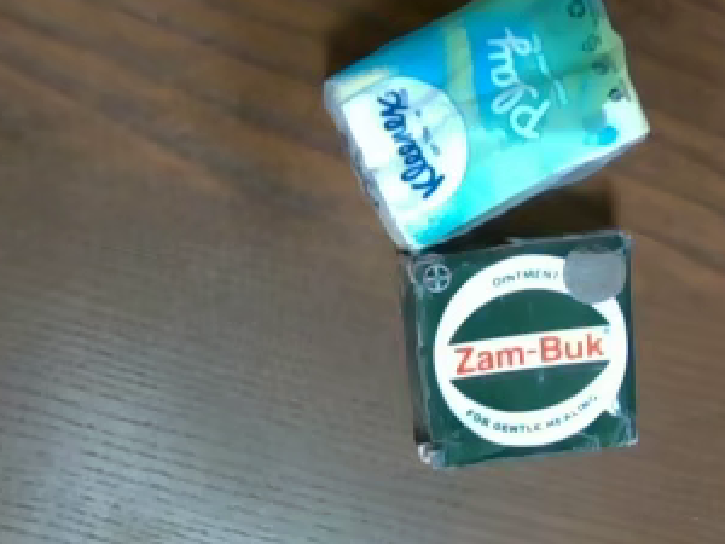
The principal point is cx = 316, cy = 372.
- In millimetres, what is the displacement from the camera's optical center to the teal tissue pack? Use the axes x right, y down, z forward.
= (43, -68, 202)
